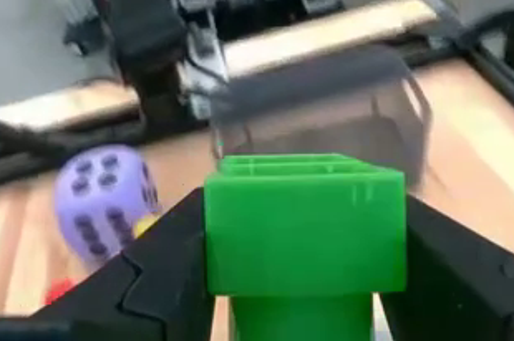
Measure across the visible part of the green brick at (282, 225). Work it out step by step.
Real size ≈ 3.1 cm
Opposite edges: (206, 227), (403, 224)
Apparent size = √((403 - 206)² + (227 - 224)²) = 197 px
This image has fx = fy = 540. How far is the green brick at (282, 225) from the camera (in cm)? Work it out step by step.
Depth = focal length × real size / apparent size = 540 × 3.1 / 197 = 8.5 cm
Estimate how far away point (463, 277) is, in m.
0.067
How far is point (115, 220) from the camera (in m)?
0.471
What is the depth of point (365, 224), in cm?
8.5
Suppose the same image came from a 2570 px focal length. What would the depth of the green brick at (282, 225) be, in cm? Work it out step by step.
Depth = focal length × real size / apparent size = 2570 × 3.1 / 197 = 40.4 cm
